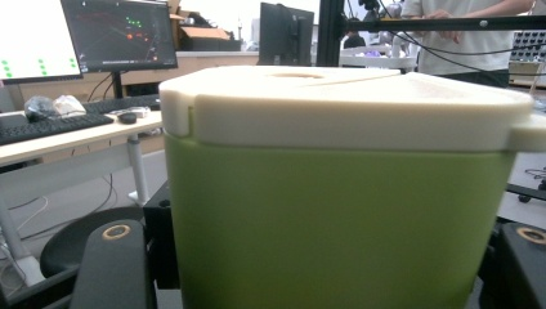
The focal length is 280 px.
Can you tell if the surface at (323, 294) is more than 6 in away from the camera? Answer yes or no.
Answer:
No
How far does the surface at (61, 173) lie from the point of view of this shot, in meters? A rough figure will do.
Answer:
1.26 m.
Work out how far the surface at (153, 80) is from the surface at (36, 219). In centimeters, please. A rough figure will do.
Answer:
My estimate is 122 cm.
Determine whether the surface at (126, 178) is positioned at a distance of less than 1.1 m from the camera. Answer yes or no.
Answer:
No
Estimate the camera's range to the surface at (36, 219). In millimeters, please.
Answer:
Somewhere near 1653 mm.
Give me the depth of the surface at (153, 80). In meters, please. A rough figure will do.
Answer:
It's roughly 2.22 m from the lens.
